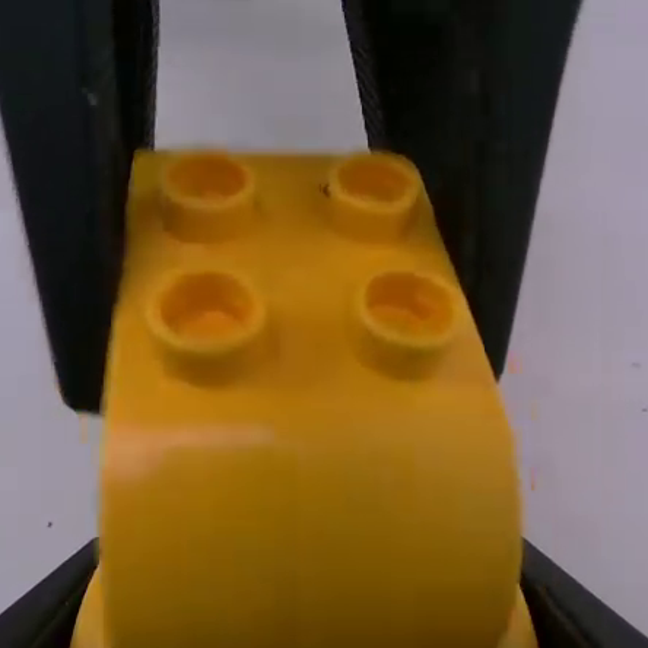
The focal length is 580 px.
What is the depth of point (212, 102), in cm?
19.5
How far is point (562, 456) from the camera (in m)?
0.115
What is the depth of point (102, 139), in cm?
4.7
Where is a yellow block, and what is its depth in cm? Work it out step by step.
Position in the image: (313, 542)
Edge pixels: (103, 426), (506, 416)
Size in the image = √((506 - 103)² + (426 - 416)²) = 403 px
Real size ≈ 3.1 cm
Depth = focal length × real size / size in the image = 580 × 3.1 / 403 = 4.5 cm
